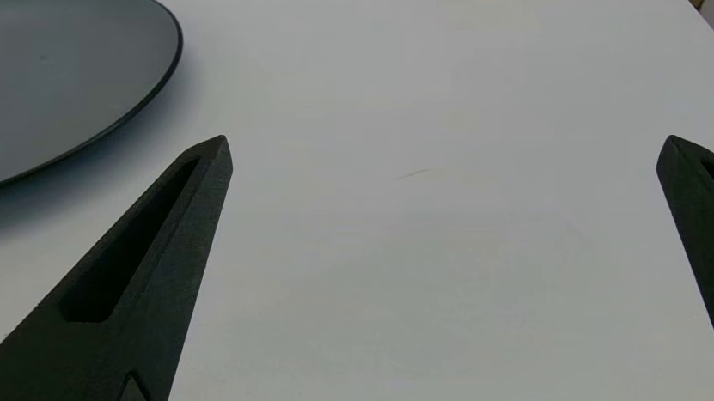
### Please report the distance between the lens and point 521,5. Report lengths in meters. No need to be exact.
0.41 meters

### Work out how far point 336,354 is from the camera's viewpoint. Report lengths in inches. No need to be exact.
9 inches

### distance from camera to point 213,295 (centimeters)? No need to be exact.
25 centimeters

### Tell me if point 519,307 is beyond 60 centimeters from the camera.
no

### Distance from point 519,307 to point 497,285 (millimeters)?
14 millimeters

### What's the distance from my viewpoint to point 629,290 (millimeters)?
239 millimeters

